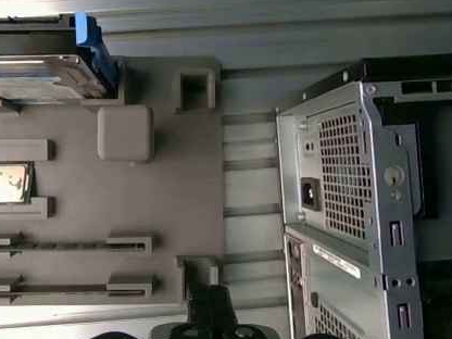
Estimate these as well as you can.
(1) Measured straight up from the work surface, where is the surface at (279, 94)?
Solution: It's 0.0 cm up.
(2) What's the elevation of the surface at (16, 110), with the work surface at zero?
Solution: It's 1.6 cm up.
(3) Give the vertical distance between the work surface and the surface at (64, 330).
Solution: Its height is 0.0 cm.
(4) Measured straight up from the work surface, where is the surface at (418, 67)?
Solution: Its height is 16.8 cm.
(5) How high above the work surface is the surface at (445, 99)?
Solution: Its height is 16.5 cm.
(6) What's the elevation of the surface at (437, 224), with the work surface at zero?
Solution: Its height is 15.7 cm.
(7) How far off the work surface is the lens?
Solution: It's 36.9 cm up.
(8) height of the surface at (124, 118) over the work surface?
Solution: It's 14.4 cm up.
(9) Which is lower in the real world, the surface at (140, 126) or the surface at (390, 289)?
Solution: The surface at (140, 126) is lower.
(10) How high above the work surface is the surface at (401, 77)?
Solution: It's 16.7 cm up.
